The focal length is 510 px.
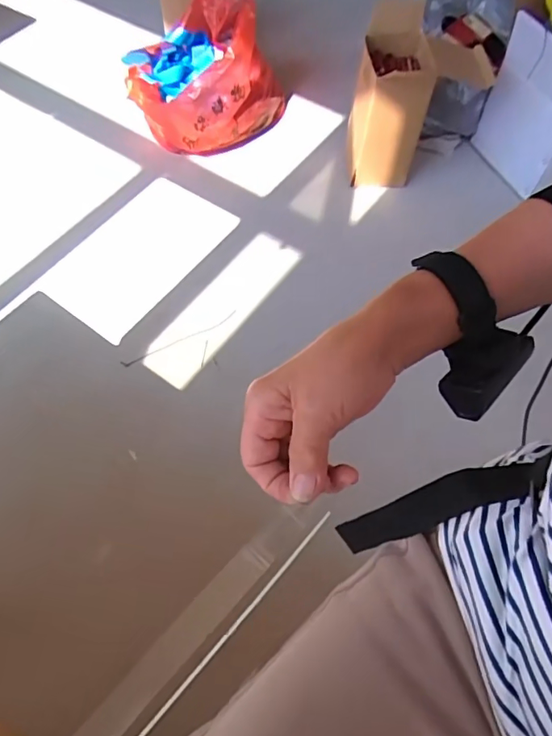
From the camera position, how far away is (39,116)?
5.008 feet

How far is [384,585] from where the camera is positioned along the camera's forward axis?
408 millimetres

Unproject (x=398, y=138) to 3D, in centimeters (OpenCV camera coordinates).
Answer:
(29.7, -56.0, 125.8)

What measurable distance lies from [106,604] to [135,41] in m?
1.811

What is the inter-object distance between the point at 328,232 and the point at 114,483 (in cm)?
78.2

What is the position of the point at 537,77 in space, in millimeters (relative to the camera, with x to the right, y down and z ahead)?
(560, -624, 1122)

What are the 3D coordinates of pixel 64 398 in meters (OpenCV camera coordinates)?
(-0.450, 0.065, 1.061)

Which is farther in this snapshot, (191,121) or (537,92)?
(191,121)

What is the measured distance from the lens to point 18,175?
1660mm

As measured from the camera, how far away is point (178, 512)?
1.010 meters

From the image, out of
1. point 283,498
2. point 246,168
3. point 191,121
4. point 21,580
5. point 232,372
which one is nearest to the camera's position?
point 283,498

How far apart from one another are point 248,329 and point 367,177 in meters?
0.558

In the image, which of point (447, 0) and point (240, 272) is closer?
point (240, 272)

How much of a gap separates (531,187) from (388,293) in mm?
1164

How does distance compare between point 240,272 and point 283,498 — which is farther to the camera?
point 240,272

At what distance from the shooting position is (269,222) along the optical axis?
4.241ft

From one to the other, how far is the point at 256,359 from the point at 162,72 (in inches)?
34.03

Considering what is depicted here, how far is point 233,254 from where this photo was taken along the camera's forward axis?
1.253m

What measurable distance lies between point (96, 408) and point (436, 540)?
812mm

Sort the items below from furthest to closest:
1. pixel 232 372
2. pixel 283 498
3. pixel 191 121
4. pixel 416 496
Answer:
1. pixel 191 121
2. pixel 232 372
3. pixel 416 496
4. pixel 283 498

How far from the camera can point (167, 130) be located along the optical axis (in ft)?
4.474

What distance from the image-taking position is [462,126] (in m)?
1.347

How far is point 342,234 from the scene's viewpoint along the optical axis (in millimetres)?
1261
